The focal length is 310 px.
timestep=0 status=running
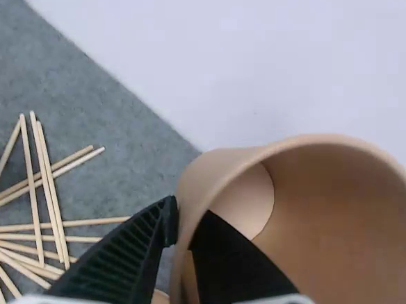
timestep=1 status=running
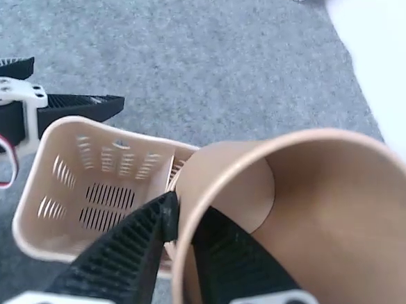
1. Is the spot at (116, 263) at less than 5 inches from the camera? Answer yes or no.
Yes.
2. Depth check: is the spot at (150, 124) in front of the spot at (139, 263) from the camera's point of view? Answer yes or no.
No.
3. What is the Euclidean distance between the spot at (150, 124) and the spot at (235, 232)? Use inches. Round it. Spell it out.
Twelve inches.
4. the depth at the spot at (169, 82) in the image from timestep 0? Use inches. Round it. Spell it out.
Twenty inches.
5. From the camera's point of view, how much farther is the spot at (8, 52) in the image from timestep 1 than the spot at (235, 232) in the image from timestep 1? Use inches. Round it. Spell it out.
Ten inches.
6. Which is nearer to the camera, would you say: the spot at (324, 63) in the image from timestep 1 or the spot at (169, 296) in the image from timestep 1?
The spot at (169, 296) in the image from timestep 1.
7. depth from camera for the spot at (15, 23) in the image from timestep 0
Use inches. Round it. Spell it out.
Nineteen inches.
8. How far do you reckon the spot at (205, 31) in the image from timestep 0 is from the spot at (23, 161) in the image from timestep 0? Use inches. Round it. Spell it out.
Eleven inches.
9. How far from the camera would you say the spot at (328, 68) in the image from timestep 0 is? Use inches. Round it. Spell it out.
Sixteen inches.
